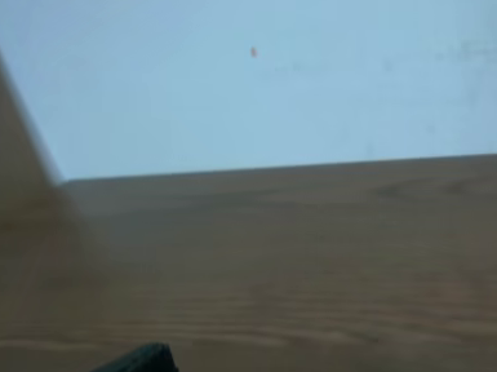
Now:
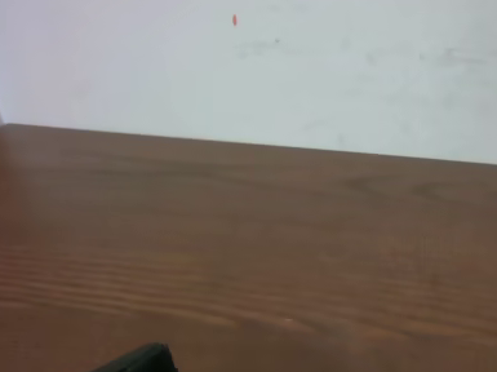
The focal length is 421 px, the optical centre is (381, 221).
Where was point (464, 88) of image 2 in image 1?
[485, 80]
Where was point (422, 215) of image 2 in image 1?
[459, 213]
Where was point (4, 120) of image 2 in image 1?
[65, 177]
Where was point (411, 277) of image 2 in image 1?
[453, 277]
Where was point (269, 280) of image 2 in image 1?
[313, 297]
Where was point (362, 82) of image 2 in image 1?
[382, 90]
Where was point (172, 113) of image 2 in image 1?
[208, 148]
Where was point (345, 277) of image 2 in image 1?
[387, 285]
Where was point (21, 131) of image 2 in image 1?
[80, 185]
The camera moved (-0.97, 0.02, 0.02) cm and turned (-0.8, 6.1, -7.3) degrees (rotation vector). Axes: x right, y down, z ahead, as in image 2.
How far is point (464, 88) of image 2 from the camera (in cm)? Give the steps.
Match in image 1: (485, 80)
Lens distortion: small
Without the rotation = (485, 80) rotated by (0.8, -6.1, 7.3) degrees = (456, 88)
Shift in x = 456 - 464 = -8 px, too small to triangulate
Estimated depth ~ 54.5 cm
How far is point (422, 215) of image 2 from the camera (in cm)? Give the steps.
Match in image 1: (459, 213)
Lens distortion: small
Without the rotation = (459, 213) rotated by (0.8, -6.1, 7.3) degrees = (414, 214)
Shift in x = 414 - 422 = -8 px, too small to triangulate
Estimated depth ~ 47.9 cm
